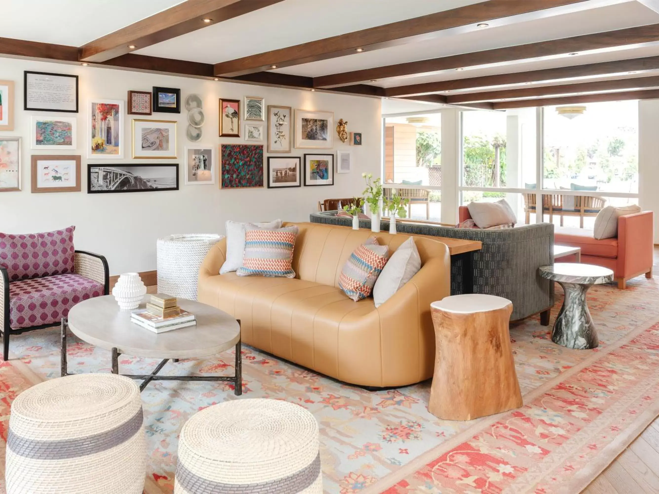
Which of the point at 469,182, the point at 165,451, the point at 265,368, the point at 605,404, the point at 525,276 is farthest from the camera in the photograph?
the point at 469,182

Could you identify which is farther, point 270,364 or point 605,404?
point 270,364

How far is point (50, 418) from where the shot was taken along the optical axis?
2.05m

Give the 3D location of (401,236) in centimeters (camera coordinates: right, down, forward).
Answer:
(50, -7, 405)

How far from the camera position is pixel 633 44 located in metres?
5.14

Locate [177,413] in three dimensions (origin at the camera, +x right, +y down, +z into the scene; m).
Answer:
(-0.84, 0.92, 3.16)

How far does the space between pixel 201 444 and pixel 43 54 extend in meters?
4.88

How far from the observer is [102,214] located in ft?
20.2

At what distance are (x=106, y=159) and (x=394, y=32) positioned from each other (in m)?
3.31

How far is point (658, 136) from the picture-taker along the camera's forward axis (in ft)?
30.2

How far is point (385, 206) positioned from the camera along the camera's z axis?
180 inches

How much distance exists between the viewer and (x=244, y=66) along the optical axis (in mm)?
6281

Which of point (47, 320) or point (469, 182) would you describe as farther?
point (469, 182)

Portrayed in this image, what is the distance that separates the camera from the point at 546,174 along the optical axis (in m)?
10.5

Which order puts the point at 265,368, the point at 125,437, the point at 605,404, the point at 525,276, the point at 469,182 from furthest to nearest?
the point at 469,182 → the point at 525,276 → the point at 265,368 → the point at 605,404 → the point at 125,437

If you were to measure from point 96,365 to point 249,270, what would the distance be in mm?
1294

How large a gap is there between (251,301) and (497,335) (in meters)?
1.77

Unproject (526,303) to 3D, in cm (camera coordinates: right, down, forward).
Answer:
(159, 46, 469)

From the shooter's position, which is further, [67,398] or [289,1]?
[289,1]

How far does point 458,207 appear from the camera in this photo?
1093 centimetres

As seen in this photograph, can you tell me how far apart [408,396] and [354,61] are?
14.5ft

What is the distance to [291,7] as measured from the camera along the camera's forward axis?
4320 mm

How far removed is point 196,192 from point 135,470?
5.01 meters
